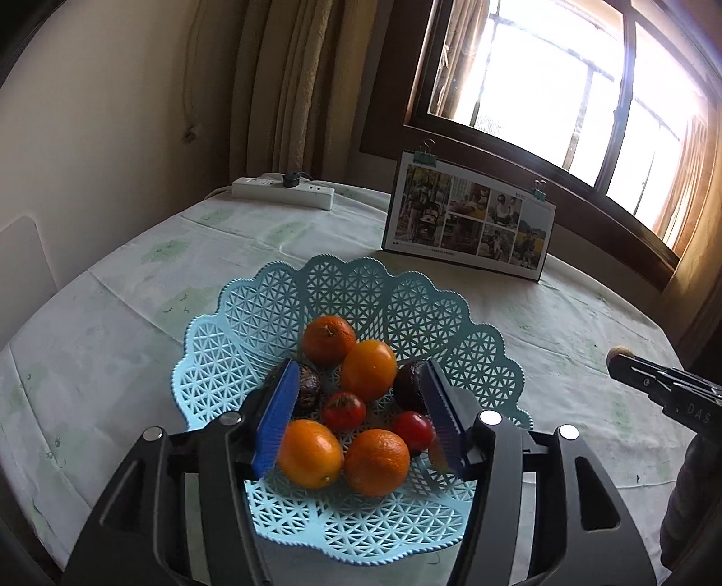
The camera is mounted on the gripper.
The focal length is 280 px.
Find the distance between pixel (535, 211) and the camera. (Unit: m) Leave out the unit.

0.376

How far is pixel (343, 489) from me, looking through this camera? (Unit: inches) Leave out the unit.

5.1

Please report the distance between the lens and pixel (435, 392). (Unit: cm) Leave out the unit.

9.0

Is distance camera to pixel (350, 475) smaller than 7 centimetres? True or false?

False.

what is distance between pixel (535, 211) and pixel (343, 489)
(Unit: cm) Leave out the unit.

46.4

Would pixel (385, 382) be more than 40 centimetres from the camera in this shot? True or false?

False.

